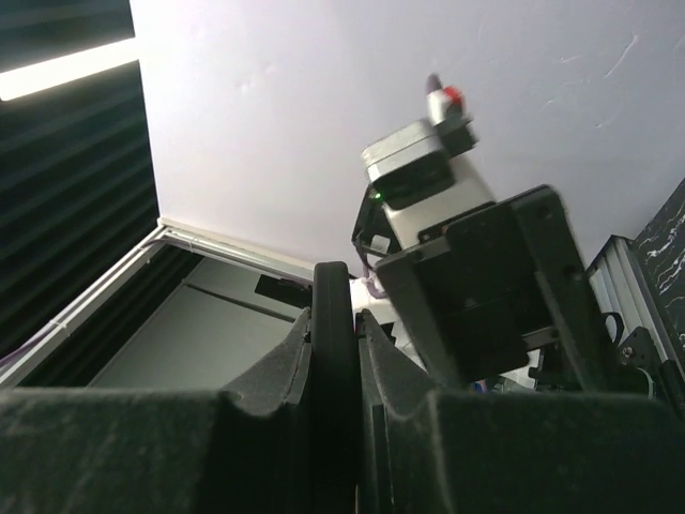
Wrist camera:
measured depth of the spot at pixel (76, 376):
294.4 cm
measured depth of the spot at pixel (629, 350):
58.0 cm
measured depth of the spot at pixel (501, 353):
23.8 cm
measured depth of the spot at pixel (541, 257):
20.6 cm
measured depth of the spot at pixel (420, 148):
21.2 cm
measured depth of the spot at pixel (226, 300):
359.3 cm
